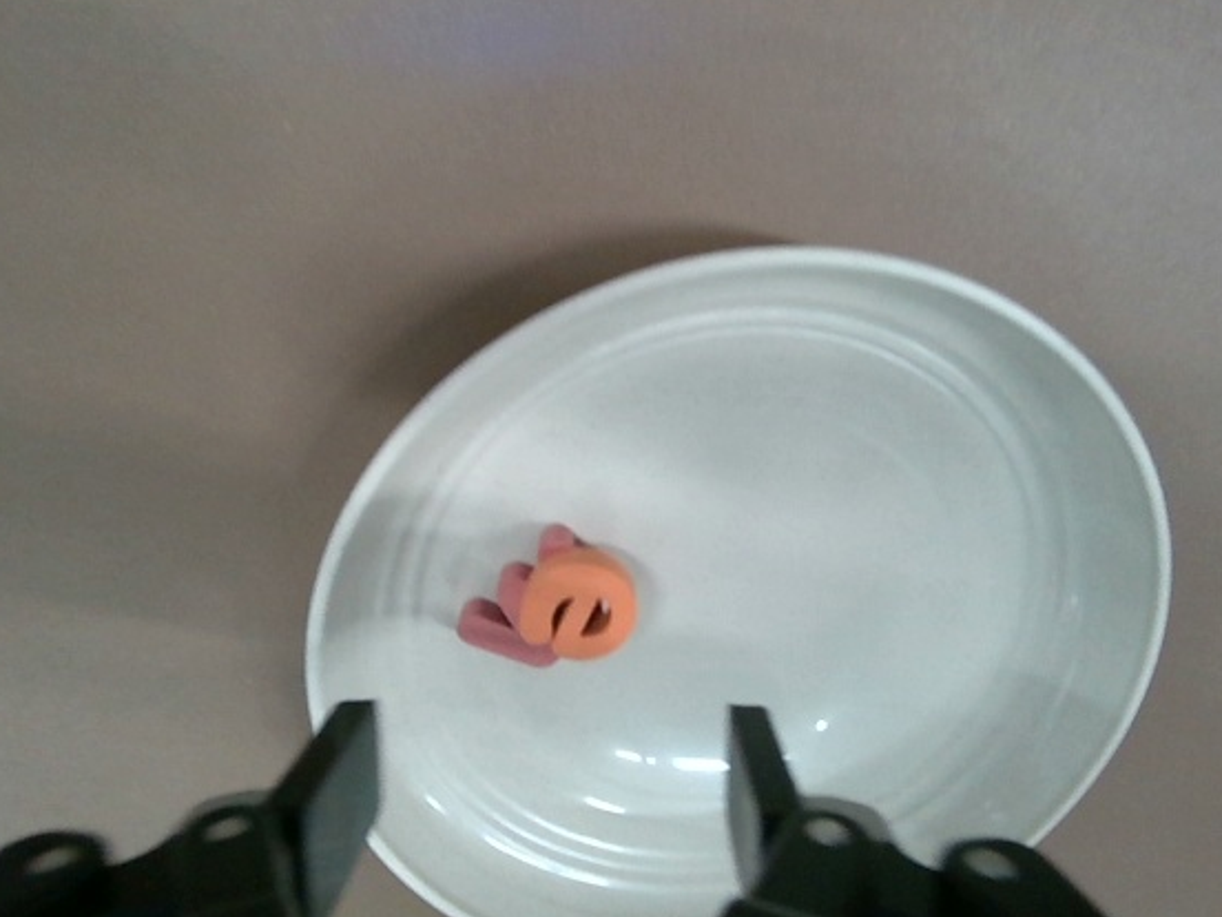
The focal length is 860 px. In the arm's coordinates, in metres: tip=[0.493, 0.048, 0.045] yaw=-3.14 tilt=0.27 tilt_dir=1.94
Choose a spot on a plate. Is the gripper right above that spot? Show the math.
Plate: pixel (877, 497)
Spot straight below the gripper: (550, 646)
Gap right in the image ~ 0.079 m
Gap up in the image ~ 0.027 m
Image right, in the arm's axes = (cos(yaw), sin(yaw)) = (cos(-3.14), sin(-3.14)) = (-1.000, -0.002)
Image up, in the arm's axes = (-sin(yaw), cos(yaw)) = (0.002, -1.000)
Move = gap right * image right + gap up * image up = 0.079 * (-1.000, -0.002) + 0.027 * (0.002, -1.000) = (-0.079, -0.027) m
New position = tip + move = (0.493, 0.048) + (-0.079, -0.027) = (0.414, 0.021) m
Length of the move = sqrt((-0.079)**2 + (-0.027)**2) = 0.083 m
Lined up (within 0.02 m)? 0.083 >= 0.02, so no
